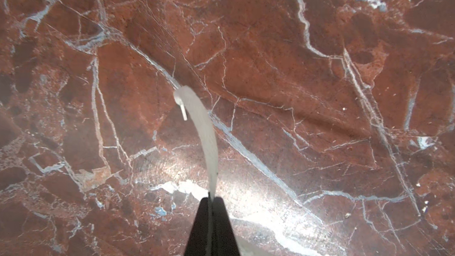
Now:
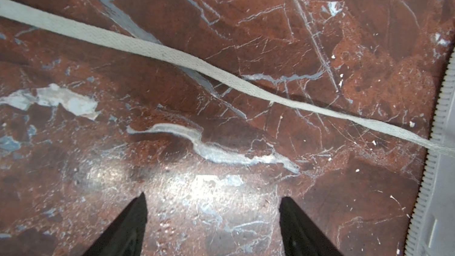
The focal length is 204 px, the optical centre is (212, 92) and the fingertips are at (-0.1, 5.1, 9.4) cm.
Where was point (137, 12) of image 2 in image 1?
[246, 139]
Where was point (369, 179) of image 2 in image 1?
out of view
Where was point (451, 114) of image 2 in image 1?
out of view
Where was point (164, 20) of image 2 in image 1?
[264, 145]
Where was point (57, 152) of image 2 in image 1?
[185, 221]
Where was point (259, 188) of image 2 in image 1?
out of view
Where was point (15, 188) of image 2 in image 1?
[160, 237]
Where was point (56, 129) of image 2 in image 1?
[186, 207]
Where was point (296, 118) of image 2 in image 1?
[370, 232]
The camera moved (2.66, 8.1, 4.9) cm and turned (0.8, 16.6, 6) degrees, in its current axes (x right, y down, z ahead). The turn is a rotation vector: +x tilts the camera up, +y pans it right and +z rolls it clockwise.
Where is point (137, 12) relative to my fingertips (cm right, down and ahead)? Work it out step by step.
Same point in image 1: (246, 139)
Lens distortion: small, but non-square pixels can throw off triangulation
Depth ≈ 11.9 cm
Right of the camera ≈ -4.4 cm
Down from the camera ≈ -4.4 cm
From the fingertips = (right, down, depth) − fingertips = (-4.4, -4.4, 11.9) − (-0.1, 5.1, 9.4) = (-4.3, -9.5, 2.5) cm
Is that point where the fingertips would close? no
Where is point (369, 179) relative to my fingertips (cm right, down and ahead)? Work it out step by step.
Same point in image 1: out of view, so can't triangulate
Depth ≈ 17.4 cm
Right of the camera ≈ 13.5 cm
Down from the camera ≈ 6.9 cm
From the fingertips = (right, down, depth) − fingertips = (13.5, 6.9, 17.4) − (-0.1, 5.1, 9.4) = (13.6, 1.8, 8.0) cm
Is that point where the fingertips would close? no
